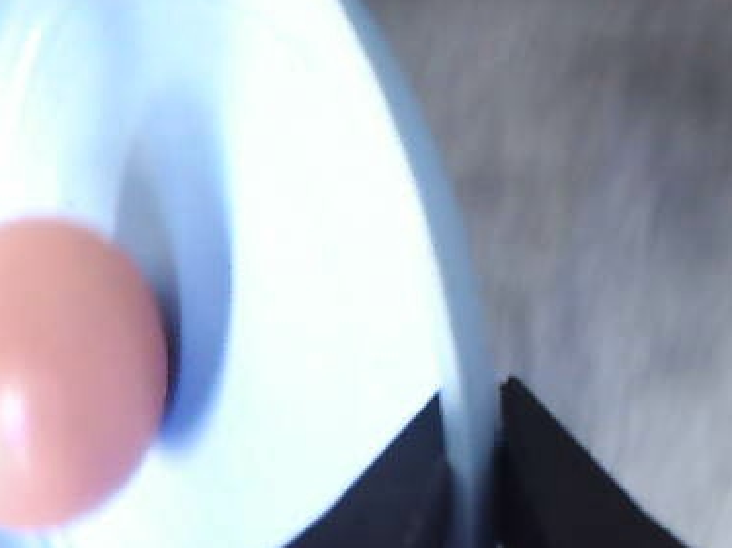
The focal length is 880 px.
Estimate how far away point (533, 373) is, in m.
0.22
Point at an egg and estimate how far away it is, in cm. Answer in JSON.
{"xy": [36, 344], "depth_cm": 16.1}
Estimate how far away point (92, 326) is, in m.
0.17
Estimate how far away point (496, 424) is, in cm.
10.6
